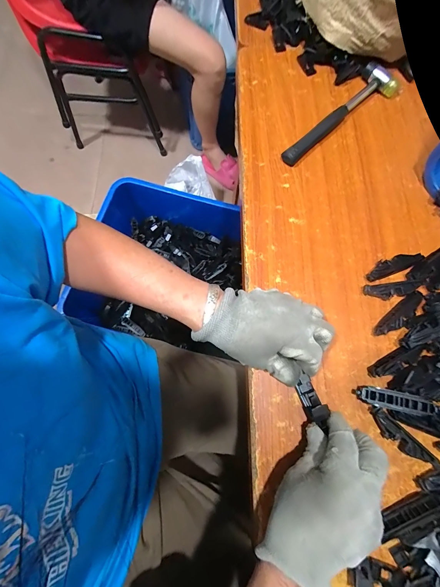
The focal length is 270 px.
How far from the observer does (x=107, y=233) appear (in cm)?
29.4

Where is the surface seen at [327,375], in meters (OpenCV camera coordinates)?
(0.128, 0.098, 0.323)

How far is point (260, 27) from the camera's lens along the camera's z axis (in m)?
0.488

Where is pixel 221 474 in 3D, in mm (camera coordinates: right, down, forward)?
(3, 353, 531)

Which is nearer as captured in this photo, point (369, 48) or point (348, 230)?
point (348, 230)

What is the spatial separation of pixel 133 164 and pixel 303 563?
48.83 inches

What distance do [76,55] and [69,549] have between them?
3.837ft

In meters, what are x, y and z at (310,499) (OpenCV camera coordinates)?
(0.074, 0.167, 0.221)

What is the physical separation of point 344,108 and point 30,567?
2.038ft

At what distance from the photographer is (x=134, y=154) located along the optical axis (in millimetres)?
1103

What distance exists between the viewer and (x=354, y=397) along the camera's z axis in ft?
1.039

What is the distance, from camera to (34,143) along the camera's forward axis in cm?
114.9

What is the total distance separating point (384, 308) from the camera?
0.348 meters

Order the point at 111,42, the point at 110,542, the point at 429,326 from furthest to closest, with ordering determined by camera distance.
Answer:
the point at 111,42 > the point at 429,326 > the point at 110,542

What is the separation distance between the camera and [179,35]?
0.727 meters

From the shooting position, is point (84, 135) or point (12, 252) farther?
point (84, 135)

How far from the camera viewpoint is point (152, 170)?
1.136 m

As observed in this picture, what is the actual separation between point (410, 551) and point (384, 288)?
0.272 meters

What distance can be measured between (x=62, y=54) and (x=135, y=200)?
51.8 centimetres

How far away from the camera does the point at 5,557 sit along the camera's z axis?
0.184m

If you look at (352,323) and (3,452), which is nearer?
(3,452)

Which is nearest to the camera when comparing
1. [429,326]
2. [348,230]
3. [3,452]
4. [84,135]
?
[3,452]

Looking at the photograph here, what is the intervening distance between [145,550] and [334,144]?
63.2 centimetres
